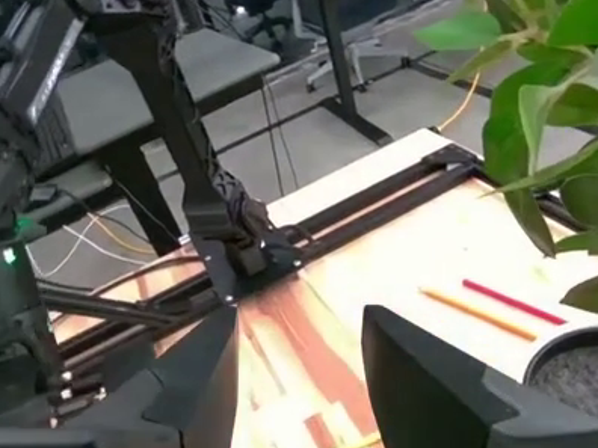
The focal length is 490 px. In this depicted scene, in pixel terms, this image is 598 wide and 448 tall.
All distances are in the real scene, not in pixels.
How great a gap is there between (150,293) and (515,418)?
0.740m

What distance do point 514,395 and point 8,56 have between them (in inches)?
15.11

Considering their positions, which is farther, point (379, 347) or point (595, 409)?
point (595, 409)

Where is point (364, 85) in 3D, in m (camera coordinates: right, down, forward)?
(0.434, -0.936, 3.388)

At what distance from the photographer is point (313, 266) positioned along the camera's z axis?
71.2 cm

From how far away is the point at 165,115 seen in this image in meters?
0.512

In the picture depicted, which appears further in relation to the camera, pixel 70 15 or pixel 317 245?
pixel 317 245

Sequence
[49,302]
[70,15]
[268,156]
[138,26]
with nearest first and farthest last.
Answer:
[70,15]
[138,26]
[49,302]
[268,156]

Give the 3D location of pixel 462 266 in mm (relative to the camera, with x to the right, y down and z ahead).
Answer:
(206, 54, 638)

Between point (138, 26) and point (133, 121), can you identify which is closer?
point (138, 26)

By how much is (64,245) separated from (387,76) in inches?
92.71

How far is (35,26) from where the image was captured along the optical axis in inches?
13.89

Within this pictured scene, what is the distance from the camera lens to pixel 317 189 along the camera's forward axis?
2.829 feet

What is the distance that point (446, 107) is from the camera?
285.7cm

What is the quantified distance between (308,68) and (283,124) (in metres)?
0.777

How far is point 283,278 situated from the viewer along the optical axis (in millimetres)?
703

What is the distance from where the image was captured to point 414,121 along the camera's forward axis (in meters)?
2.832

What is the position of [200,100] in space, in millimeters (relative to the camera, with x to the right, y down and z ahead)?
(-206, -255, 1007)

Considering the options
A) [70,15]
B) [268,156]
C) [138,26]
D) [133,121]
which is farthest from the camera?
[268,156]

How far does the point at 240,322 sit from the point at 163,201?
0.496m

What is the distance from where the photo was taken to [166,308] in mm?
673

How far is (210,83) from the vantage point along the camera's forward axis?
1.042m

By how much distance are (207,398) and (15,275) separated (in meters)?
0.277
